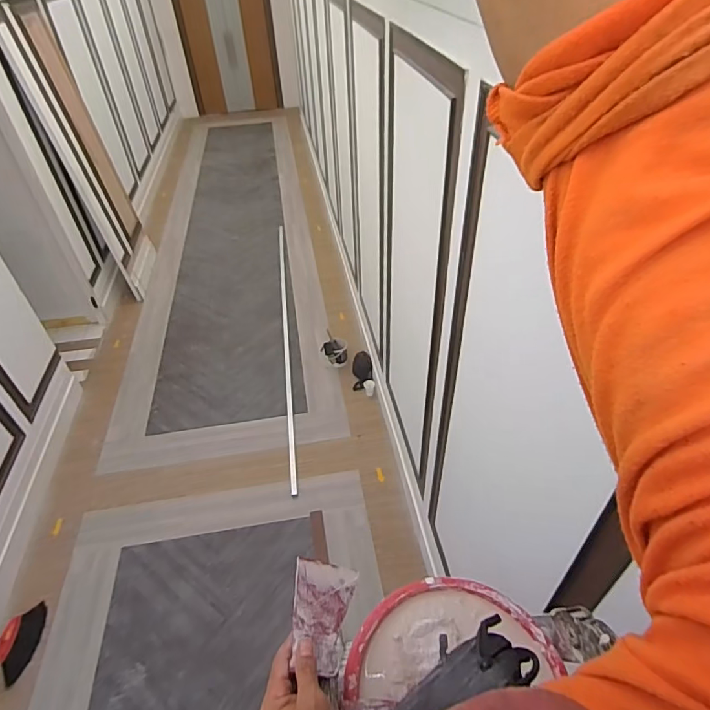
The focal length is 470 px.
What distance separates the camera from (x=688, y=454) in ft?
0.53

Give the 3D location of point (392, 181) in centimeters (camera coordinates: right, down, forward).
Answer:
(19.7, -90.5, 246.6)

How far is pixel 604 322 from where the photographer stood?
189 millimetres

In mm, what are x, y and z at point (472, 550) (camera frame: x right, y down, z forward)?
(501, 836, 2022)

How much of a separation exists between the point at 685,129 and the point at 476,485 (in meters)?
1.94

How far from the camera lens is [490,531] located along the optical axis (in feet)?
6.32

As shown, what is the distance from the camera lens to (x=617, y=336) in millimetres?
185

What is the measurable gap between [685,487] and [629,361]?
48 millimetres

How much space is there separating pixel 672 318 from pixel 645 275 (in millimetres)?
19

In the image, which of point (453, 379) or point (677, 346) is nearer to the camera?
point (677, 346)

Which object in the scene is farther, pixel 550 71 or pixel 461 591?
pixel 461 591

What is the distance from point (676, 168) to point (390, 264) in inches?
102.66

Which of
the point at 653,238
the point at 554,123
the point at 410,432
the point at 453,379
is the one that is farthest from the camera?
the point at 410,432

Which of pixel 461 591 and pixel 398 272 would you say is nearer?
pixel 461 591

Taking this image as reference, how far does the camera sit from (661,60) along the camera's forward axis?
0.17 m

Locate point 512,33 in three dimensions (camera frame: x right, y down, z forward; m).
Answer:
(0.070, -0.144, 0.211)

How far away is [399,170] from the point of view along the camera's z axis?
2.41 m

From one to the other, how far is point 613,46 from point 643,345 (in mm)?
111

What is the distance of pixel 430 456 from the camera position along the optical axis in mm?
2335

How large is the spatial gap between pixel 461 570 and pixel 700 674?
2168 millimetres

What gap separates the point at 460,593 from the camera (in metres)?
0.74

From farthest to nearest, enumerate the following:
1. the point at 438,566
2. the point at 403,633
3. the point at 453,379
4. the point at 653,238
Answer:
the point at 438,566, the point at 453,379, the point at 403,633, the point at 653,238

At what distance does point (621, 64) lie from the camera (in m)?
0.18
